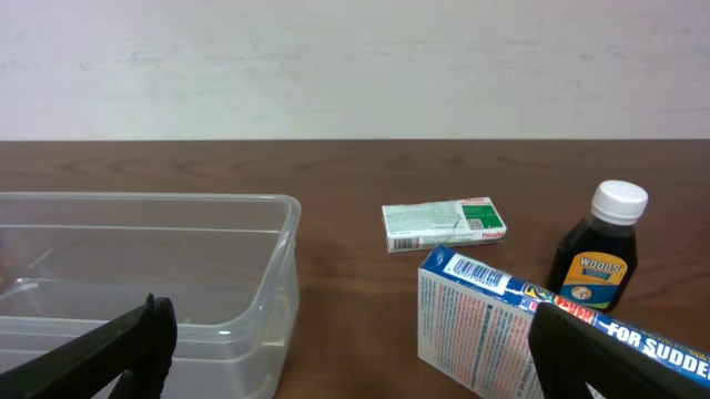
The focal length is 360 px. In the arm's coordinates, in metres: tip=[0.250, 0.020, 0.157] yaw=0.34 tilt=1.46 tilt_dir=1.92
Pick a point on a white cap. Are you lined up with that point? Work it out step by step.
White cap: pixel (619, 200)
Spot straight below the gripper: below the picture
Offset right in the picture ≈ 0.176 m
Offset up in the picture ≈ 0.144 m
Picture right, in the arm's axes = (cos(yaw), sin(yaw)) = (cos(0.34), sin(0.34)) = (0.943, 0.333)
Picture up, in the arm's axes = (-sin(yaw), cos(yaw)) = (-0.333, 0.943)
Move = offset right · picture right + offset up · picture up = 0.176 · (0.943, 0.333) + 0.144 · (-0.333, 0.943) = (0.118, 0.194) m
New position = tip + move = (0.250, 0.020) + (0.118, 0.194) = (0.368, 0.214) m
Distance to move = √(0.118² + 0.194²) = 0.227 m
Lined up (within 0.02 m)? 0.227 ≥ 0.02, so no
